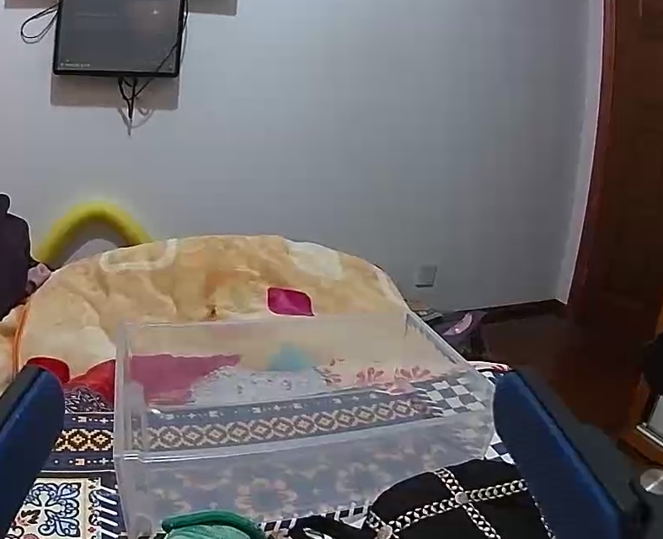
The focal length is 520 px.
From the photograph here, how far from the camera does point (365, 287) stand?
3.415 feet

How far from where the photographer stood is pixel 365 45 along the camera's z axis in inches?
67.67

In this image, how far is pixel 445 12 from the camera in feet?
5.884

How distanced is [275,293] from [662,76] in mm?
1948

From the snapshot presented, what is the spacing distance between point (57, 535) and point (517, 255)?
2314mm

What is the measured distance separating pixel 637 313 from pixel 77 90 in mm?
2388

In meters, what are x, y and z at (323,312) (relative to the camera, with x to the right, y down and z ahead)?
(-0.015, 0.078, 0.949)

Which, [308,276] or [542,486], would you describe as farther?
[308,276]

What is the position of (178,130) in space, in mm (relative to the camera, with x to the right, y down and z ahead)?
(-491, -444, 1575)

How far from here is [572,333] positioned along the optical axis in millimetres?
2304

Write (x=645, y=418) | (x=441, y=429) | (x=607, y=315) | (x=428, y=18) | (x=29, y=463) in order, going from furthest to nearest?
1. (x=607, y=315)
2. (x=428, y=18)
3. (x=645, y=418)
4. (x=441, y=429)
5. (x=29, y=463)

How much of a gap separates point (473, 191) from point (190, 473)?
1.998m

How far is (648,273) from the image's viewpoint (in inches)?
77.32

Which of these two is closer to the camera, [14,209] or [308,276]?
[308,276]

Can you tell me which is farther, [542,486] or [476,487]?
[476,487]

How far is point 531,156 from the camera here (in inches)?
85.40

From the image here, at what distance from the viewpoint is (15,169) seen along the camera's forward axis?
1.403 metres

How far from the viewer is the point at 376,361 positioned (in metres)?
0.474

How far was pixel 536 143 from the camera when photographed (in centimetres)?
216.0

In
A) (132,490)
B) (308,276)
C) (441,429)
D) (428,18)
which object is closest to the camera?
(132,490)

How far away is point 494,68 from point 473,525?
2047 mm

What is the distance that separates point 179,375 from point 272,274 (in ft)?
1.855

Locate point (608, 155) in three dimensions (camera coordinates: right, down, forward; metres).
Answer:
(1.320, -0.503, 2.154)
